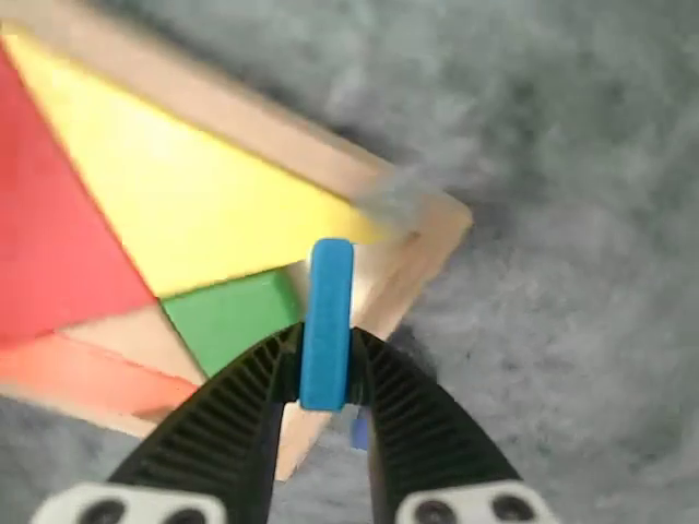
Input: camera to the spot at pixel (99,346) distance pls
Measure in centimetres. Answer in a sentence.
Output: The camera depth at the spot at pixel (99,346) is 14.7 centimeters.
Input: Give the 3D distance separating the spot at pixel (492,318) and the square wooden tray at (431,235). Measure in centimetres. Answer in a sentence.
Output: The real-world distance between the spot at pixel (492,318) and the square wooden tray at (431,235) is approximately 4.1 centimeters.
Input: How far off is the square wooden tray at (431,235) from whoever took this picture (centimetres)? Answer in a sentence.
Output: From the viewpoint of this photo, the square wooden tray at (431,235) is 12.7 centimeters away.
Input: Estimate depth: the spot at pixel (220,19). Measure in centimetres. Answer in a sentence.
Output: The spot at pixel (220,19) lies at roughly 10.9 centimeters from the camera.
